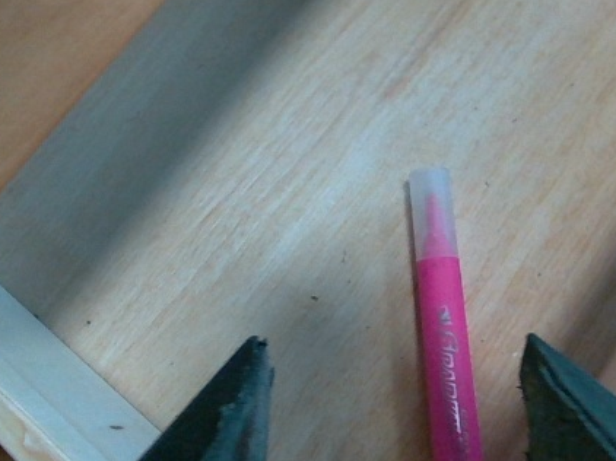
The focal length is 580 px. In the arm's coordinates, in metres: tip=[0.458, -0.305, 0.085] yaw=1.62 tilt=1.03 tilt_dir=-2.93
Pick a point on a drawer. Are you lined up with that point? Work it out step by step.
Drawer: at (301, 181)
Spot straight below the gripper: (429, 456)
Offset right in the picture: about -0.045 m
Offset up in the picture: about 0.110 m
Picture right, in the arm's axes = (cos(yaw), sin(yaw)) = (cos(1.62), sin(1.62)) = (-0.049, 0.999)
Picture up, in the arm's axes = (-sin(yaw), cos(yaw)) = (-0.999, -0.049)
Move = offset right * picture right + offset up * picture up = -0.045 * (-0.049, 0.999) + 0.110 * (-0.999, -0.049) = (-0.108, -0.050) m
New position = tip + move = (0.458, -0.305) + (-0.108, -0.050) = (0.350, -0.355) m
Length of the move = sqrt((-0.108)^2 + (-0.050)^2) = 0.119 m
Lined up (within 0.02 m)? 0.119 >= 0.02, so no
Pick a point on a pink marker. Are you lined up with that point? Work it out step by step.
Pink marker: at (448, 400)
Spot straight below the gripper: (429, 456)
Offset right in the picture: about 0.008 m
Offset up in the picture: about 0.018 m
Picture right, in the arm's axes = (cos(yaw), sin(yaw)) = (cos(1.62), sin(1.62)) = (-0.049, 0.999)
Picture up, in the arm's axes = (-sin(yaw), cos(yaw)) = (-0.999, -0.049)
Move = offset right * picture right + offset up * picture up = 0.008 * (-0.049, 0.999) + 0.018 * (-0.999, -0.049) = (-0.018, 0.007) m
New position = tip + move = (0.458, -0.305) + (-0.018, 0.007) = (0.440, -0.298) m
Length of the move = sqrt((-0.018)^2 + 0.007^2) = 0.019 m
Lined up (within 0.02 m)? 0.019 < 0.02, so yes
